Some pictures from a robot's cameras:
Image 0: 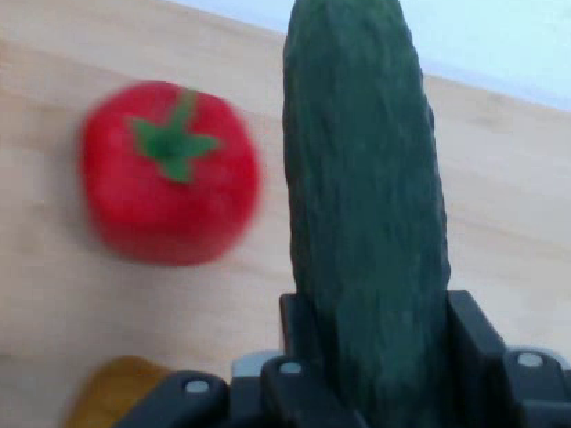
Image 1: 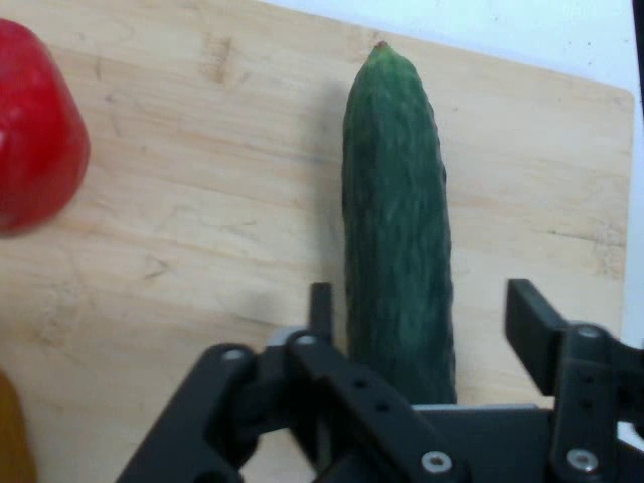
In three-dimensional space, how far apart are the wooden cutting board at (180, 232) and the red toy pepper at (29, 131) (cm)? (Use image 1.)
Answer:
approx. 7.0 cm
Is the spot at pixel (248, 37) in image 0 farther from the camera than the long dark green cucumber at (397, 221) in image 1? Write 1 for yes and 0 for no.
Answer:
1
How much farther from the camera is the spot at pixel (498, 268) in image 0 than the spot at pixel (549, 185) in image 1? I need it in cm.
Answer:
12.2 cm
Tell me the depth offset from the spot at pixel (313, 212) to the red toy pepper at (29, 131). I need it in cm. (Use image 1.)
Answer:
approx. -6.1 cm
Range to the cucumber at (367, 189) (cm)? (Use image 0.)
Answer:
approx. 17.9 cm
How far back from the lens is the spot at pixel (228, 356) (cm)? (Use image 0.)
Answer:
approx. 36.3 cm
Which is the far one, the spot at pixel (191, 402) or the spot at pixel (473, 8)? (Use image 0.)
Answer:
the spot at pixel (473, 8)
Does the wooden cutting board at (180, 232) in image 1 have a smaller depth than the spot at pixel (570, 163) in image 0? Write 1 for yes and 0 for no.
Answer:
1
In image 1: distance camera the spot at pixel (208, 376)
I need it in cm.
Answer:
approx. 12.8 cm
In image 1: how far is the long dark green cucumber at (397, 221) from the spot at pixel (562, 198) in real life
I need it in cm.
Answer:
approx. 10.5 cm
